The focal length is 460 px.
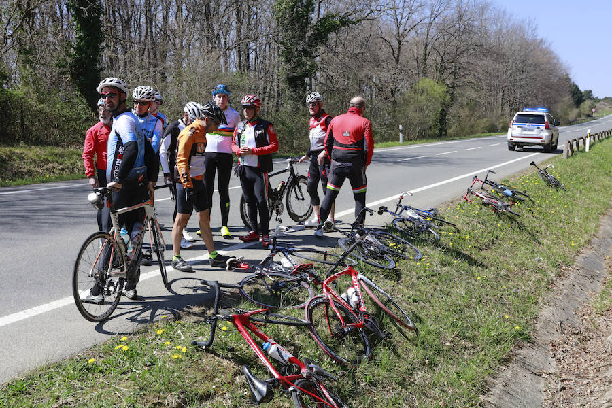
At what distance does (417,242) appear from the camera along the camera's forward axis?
673 centimetres

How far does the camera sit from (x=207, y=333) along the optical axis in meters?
3.81

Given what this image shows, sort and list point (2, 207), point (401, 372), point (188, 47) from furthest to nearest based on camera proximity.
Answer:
point (188, 47) → point (2, 207) → point (401, 372)

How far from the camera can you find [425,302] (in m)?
5.42

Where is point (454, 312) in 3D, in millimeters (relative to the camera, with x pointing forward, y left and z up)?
(5391, -1735, -1267)

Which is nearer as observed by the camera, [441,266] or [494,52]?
[441,266]

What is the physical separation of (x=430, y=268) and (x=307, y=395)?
126 inches

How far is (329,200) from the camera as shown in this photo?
21.1ft

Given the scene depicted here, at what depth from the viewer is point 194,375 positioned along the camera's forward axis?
3.28 m

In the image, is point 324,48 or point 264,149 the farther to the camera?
point 324,48

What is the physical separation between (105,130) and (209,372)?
3.12 metres

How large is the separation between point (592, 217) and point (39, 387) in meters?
11.5

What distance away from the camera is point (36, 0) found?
1487 cm

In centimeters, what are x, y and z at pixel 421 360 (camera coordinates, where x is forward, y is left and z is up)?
(445, -111, -151)

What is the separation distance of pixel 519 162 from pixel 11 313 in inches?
687

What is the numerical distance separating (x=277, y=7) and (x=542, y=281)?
20972mm

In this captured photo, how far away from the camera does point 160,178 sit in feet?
39.2

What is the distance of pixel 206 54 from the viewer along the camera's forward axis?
61.6 ft

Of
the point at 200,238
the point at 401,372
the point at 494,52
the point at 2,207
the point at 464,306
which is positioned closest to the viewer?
the point at 401,372

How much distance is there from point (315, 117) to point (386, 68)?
97.3ft

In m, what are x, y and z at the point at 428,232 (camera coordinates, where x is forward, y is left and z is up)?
(7.12, -1.89, -0.44)

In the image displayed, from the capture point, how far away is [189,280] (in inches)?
196
